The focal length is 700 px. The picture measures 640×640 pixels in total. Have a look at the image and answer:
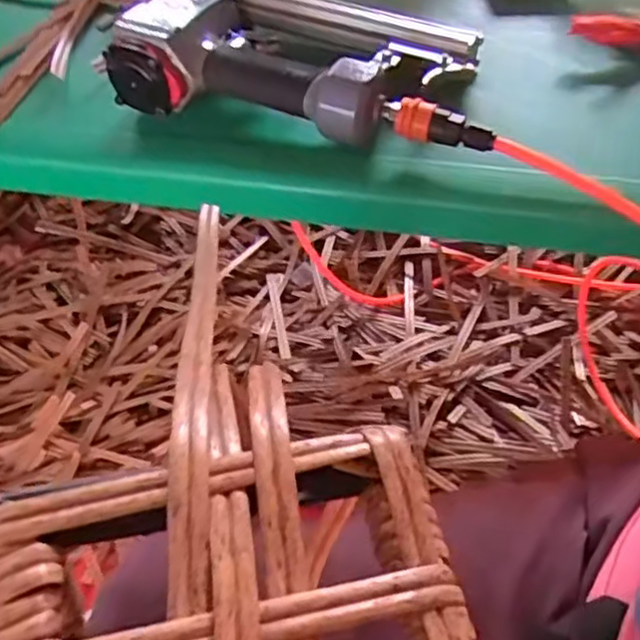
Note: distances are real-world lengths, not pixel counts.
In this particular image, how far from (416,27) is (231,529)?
0.421 m

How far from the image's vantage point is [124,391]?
929 millimetres

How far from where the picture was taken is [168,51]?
18.92 inches

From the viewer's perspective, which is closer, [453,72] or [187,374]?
[187,374]

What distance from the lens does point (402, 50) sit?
509 mm

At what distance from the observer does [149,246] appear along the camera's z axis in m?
1.086

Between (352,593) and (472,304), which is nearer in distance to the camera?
(352,593)

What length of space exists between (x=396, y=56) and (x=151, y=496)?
15.58 inches

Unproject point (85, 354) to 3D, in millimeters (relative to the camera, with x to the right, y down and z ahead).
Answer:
(-318, 46, 968)

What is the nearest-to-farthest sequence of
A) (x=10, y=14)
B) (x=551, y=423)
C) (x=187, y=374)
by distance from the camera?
1. (x=187, y=374)
2. (x=10, y=14)
3. (x=551, y=423)

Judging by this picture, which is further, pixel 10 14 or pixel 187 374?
pixel 10 14

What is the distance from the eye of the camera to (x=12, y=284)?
107.0 centimetres

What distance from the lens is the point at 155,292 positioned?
1015mm

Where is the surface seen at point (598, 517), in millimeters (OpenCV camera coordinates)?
(151, 107, 379)

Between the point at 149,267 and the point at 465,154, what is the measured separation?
69.3cm

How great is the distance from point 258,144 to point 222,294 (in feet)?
1.736

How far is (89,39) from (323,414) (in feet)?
1.626

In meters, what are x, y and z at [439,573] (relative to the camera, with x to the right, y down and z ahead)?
(0.036, 0.076, 0.211)

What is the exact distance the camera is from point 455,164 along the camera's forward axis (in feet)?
1.537

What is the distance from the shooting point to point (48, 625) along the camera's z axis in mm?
189

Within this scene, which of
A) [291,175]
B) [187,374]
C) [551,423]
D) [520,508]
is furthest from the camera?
[551,423]

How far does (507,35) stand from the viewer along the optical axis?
21.00 inches

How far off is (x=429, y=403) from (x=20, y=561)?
70.5 centimetres
